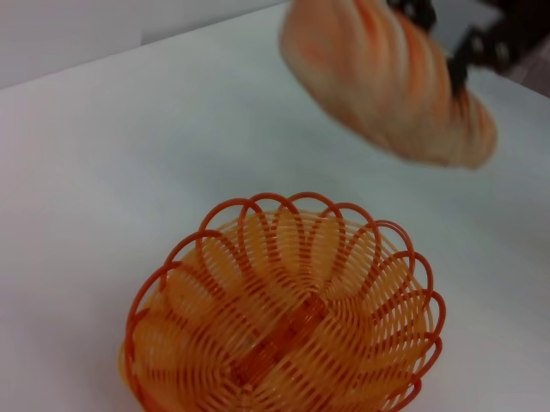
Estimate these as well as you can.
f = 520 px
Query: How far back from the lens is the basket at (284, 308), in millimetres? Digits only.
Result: 292
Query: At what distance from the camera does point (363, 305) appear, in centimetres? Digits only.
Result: 30.8
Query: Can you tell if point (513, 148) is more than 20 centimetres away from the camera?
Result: yes
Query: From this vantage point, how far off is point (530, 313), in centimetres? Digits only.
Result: 35.5
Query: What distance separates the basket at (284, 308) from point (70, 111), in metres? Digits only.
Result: 0.235
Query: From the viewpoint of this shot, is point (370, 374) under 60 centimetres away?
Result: yes
